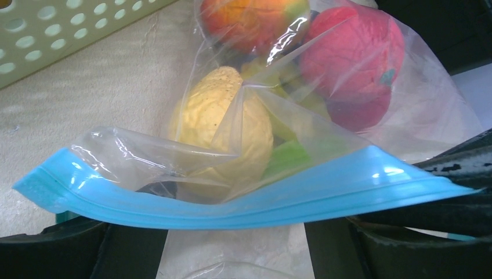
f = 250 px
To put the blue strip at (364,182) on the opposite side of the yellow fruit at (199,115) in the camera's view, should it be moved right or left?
Left.

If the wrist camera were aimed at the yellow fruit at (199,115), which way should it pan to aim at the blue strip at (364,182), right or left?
Right.

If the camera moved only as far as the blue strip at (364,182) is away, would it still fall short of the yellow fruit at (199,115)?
Yes.

